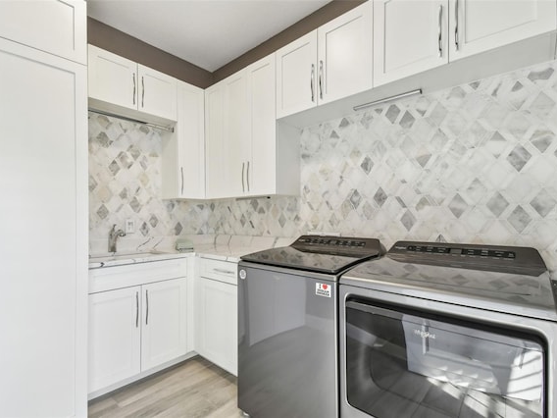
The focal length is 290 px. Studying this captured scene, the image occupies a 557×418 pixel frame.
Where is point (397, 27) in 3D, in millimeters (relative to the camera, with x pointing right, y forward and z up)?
(633, 1557, 965)

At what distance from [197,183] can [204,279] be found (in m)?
0.89

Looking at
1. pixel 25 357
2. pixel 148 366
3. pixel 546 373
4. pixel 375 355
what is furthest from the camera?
pixel 148 366

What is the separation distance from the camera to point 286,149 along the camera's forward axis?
2.27 metres

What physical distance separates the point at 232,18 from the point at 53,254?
201 cm

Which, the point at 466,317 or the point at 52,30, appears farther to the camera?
the point at 52,30

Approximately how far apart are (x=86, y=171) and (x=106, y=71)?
3.07 feet

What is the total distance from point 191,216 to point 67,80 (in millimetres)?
1650

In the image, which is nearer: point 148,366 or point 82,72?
point 82,72

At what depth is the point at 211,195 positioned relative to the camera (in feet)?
8.85

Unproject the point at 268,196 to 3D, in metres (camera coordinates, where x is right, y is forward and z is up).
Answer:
(-0.09, 2.56, 0.11)

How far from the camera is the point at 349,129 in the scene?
2.11 meters

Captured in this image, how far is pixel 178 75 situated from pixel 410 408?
2.97 metres

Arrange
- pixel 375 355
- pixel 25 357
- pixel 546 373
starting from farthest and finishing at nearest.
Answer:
pixel 25 357 → pixel 375 355 → pixel 546 373

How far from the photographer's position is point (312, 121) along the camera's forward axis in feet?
7.30

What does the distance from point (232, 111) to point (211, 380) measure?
215 centimetres

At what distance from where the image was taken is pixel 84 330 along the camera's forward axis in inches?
64.9

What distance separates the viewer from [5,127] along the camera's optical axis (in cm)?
139

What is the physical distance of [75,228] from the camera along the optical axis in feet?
5.31

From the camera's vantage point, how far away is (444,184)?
170 centimetres

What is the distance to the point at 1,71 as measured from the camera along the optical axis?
138cm

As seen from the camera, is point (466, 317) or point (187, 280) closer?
point (466, 317)

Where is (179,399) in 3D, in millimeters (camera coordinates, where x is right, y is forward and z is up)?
(-661, 1916, -1275)
